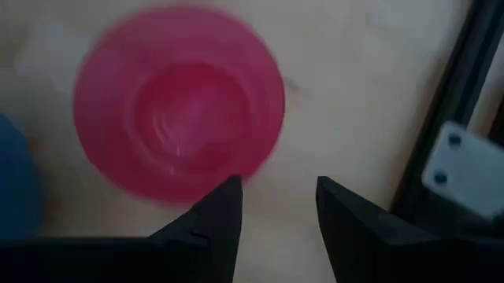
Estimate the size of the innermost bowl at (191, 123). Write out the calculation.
Physical size ≈ 8.2 cm
Opposite edges: (133, 122), (249, 116)
Apparent size = √((249 - 133)² + (122 - 116)²) = 116 px
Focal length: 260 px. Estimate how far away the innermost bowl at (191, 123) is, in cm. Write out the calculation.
Distance = focal length · physical size / apparent size = 260 · 8.2 / 116 = 18.4 cm
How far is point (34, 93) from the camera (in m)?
0.181
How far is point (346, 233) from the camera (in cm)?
7.5
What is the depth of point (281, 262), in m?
0.183
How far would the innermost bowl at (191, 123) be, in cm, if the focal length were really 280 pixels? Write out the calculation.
Distance = focal length · physical size / apparent size = 280 · 8.2 / 116 = 19.8 cm
